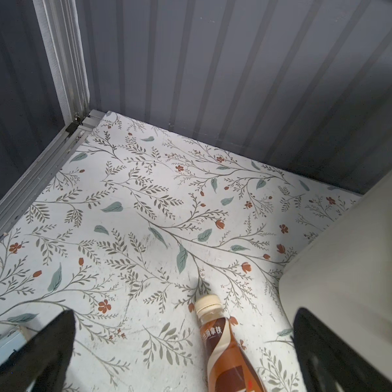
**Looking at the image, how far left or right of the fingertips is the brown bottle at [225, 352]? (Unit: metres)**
0.05 metres to the right

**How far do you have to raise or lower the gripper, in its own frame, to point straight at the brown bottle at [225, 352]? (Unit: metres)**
0.15 metres down

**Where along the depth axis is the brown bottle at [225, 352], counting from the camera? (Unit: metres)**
Around 0.23 metres

